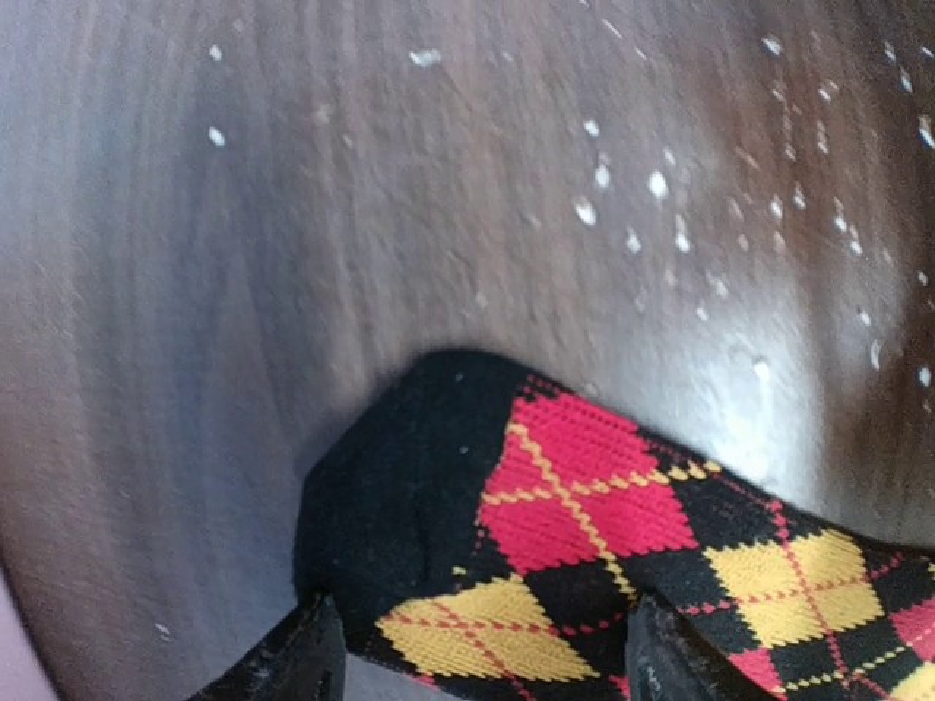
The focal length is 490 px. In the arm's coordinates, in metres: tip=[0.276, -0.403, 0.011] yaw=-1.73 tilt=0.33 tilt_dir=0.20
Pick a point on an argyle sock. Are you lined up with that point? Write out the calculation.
Argyle sock: pixel (491, 522)
Going straight down, the gripper lands at: (485, 619)
Offset right in the image ~ 0.001 m
Offset up in the image ~ 0.024 m
Image right, in the arm's axes = (cos(yaw), sin(yaw)) = (cos(-1.73), sin(-1.73)) = (-0.159, -0.987)
Image up, in the arm's axes = (-sin(yaw), cos(yaw)) = (0.987, -0.159)
Move = offset right * image right + offset up * image up = 0.001 * (-0.159, -0.987) + 0.024 * (0.987, -0.159) = (0.024, -0.005) m
Goal = tip + move = (0.276, -0.403) + (0.024, -0.005) = (0.300, -0.408) m
Distance to move = sqrt(0.024**2 + (-0.005)**2) = 0.025 m
Lined up (within 0.02 m)? 0.025 >= 0.02, so no
